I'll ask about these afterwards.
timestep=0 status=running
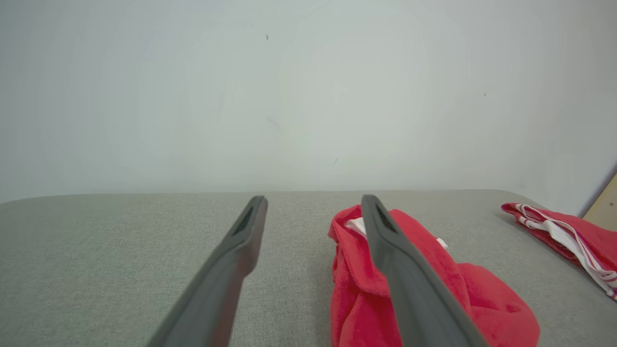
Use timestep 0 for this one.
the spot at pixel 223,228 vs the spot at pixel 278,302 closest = the spot at pixel 278,302
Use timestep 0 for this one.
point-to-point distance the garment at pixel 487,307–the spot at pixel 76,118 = 63.6 centimeters
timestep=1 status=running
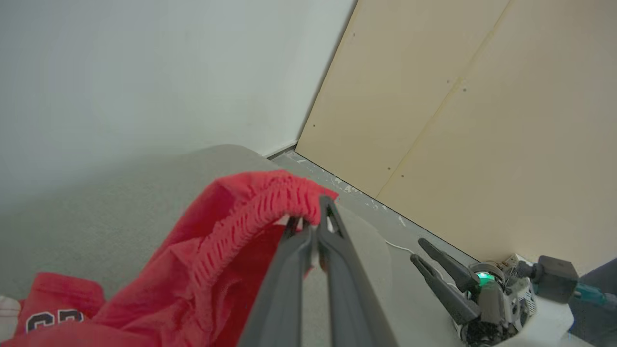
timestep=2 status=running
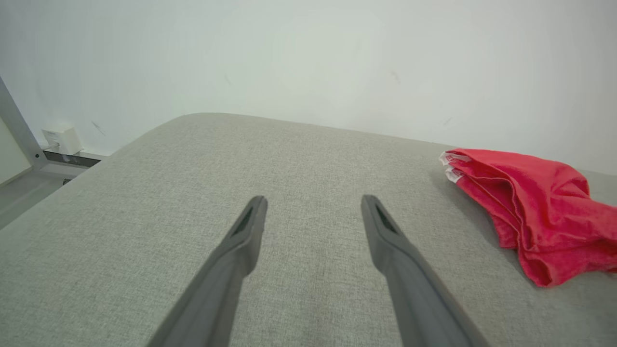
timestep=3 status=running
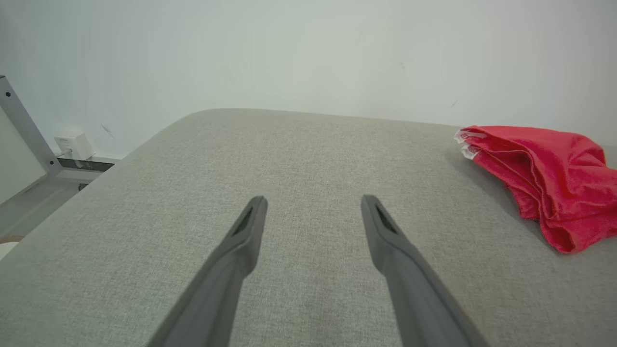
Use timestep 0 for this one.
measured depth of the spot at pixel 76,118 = 41.7 centimeters
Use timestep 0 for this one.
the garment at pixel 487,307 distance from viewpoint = 17.1 centimeters
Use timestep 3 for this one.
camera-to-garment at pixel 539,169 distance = 20.9 centimeters
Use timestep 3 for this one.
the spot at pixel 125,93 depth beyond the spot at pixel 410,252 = 62.0 centimeters
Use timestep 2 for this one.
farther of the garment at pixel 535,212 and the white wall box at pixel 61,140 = the white wall box
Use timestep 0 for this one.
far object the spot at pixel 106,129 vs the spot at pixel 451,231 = the spot at pixel 106,129
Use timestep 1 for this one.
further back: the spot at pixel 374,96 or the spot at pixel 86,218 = the spot at pixel 374,96
